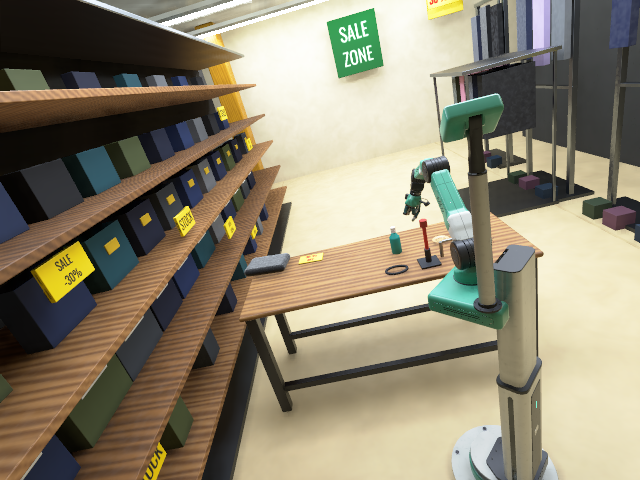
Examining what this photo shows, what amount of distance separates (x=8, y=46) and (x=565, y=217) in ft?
16.466

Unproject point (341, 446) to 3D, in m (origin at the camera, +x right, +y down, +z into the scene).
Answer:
(0.131, 1.254, 2.166)

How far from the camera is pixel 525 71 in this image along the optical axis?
3.727 metres

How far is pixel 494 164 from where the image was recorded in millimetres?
5899

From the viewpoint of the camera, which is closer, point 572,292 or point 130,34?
point 130,34

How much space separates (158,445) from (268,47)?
801.6 centimetres

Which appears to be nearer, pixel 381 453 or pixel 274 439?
pixel 381 453

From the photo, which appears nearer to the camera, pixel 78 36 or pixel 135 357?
pixel 135 357

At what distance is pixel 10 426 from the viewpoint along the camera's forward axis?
1139mm

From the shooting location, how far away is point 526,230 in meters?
3.885

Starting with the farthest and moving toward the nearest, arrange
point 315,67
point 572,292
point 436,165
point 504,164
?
point 315,67 > point 504,164 > point 572,292 > point 436,165

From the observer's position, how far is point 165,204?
8.998 feet

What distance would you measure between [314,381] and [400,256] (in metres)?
1.030

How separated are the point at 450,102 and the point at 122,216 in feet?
26.171

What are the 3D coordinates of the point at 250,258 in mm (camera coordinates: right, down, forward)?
(-807, 215, 4143)

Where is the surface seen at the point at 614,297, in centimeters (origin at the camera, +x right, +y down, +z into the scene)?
(222.3, 43.4, 269.3)

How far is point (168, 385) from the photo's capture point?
6.065 ft

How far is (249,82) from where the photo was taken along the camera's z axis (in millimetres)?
8066

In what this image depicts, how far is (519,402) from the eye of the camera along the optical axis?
54.57 inches

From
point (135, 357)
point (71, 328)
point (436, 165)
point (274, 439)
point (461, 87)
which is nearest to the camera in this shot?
point (436, 165)

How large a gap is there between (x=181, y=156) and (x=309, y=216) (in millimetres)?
3342

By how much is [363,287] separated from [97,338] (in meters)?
1.350

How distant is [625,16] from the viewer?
3.031 m
